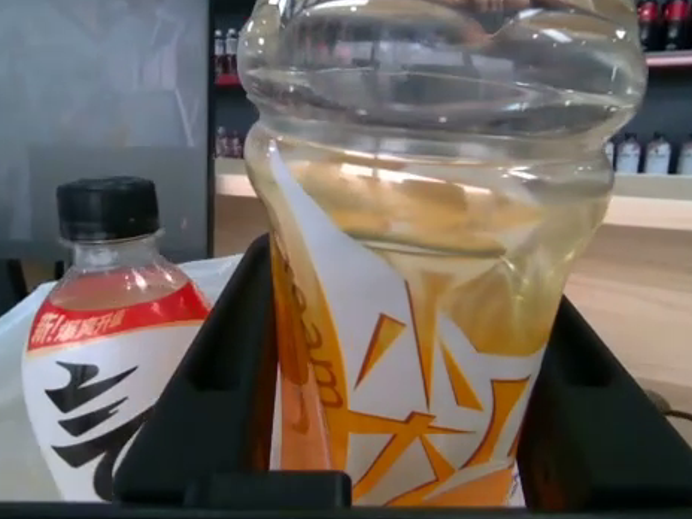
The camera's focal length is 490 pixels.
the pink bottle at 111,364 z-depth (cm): 14.7
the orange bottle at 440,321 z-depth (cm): 8.0
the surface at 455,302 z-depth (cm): 7.9
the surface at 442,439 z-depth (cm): 8.7
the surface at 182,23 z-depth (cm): 41.3
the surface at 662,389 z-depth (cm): 42.2
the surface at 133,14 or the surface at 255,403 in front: surface at 255,403
